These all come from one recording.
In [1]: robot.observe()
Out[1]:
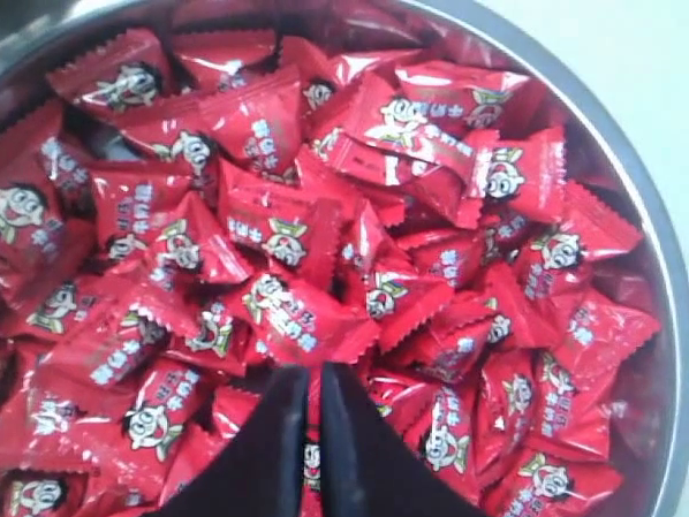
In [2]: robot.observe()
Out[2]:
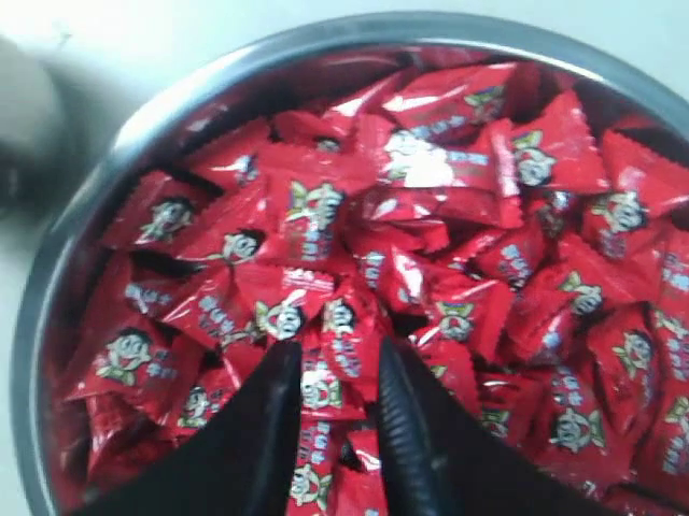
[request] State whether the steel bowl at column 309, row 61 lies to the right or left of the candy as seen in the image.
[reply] right
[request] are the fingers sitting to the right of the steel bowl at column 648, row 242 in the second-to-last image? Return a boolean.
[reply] false
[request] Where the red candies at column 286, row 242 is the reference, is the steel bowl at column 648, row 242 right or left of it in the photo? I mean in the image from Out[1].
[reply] right
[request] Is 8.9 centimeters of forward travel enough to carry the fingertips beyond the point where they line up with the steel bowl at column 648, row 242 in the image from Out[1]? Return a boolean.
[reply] true
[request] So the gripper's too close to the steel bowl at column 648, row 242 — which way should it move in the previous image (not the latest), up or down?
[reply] down
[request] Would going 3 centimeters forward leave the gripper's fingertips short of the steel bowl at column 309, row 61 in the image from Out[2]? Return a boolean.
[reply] true
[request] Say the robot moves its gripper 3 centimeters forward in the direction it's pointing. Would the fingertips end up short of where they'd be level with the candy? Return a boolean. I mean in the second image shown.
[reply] true
